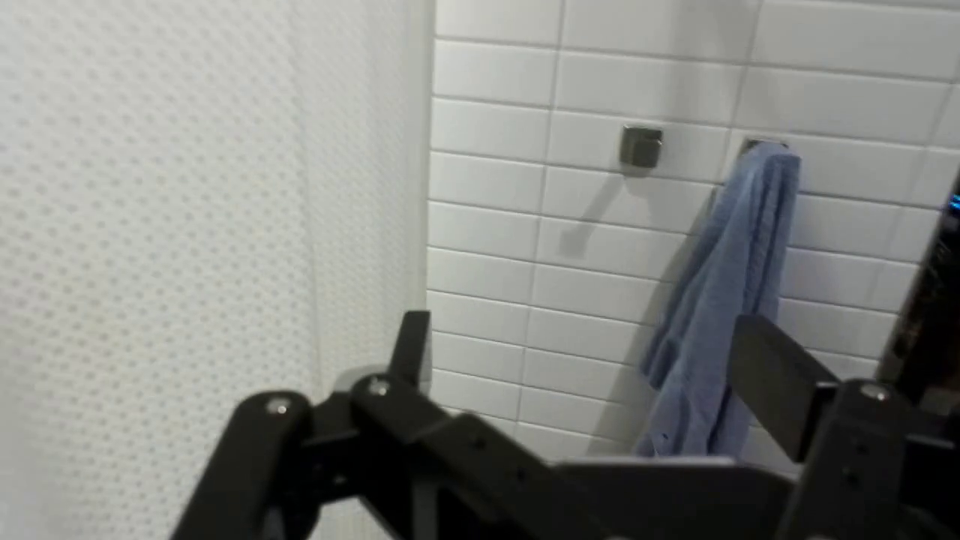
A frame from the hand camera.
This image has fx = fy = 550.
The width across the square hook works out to 6.1 centimetres.
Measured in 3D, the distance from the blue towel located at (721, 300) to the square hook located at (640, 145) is 25.7 centimetres.
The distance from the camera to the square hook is 83.2 centimetres.
